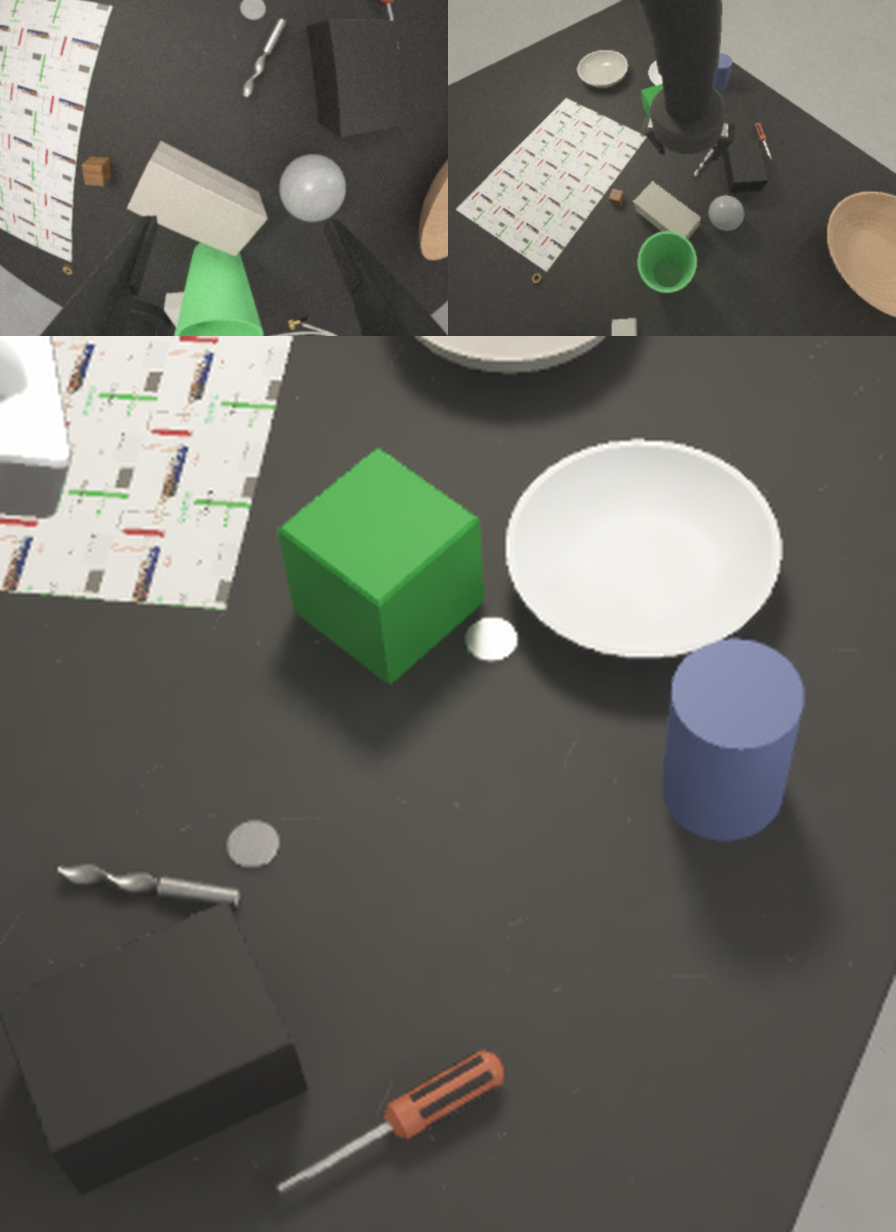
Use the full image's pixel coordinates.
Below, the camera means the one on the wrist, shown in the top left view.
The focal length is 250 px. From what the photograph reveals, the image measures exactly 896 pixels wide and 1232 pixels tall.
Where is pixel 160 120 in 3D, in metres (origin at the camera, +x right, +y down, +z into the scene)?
(-0.052, -0.040, 0.200)

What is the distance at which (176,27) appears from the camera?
0.555ft

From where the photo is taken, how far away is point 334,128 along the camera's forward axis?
0.17 meters

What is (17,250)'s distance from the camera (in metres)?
0.26

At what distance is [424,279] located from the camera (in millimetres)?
343

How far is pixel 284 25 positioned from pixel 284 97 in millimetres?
59

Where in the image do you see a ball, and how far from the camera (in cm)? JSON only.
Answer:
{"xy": [311, 188], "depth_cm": 17.6}

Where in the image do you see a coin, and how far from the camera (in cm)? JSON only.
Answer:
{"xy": [253, 7], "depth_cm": 16.4}

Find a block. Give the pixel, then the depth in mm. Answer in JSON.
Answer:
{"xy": [197, 201], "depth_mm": 184}

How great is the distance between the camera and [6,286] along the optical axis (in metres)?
0.29

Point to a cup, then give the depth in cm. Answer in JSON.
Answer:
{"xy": [215, 301], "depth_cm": 17.3}

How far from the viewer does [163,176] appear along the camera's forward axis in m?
0.17

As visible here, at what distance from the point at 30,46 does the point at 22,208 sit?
7.44 inches

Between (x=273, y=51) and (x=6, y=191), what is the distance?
1.078 feet

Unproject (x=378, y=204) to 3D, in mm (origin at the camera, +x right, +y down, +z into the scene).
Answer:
(180, 42, 251)

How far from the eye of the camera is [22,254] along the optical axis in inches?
10.41

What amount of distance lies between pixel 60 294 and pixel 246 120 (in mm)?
381

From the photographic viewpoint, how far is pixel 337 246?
0.266 feet
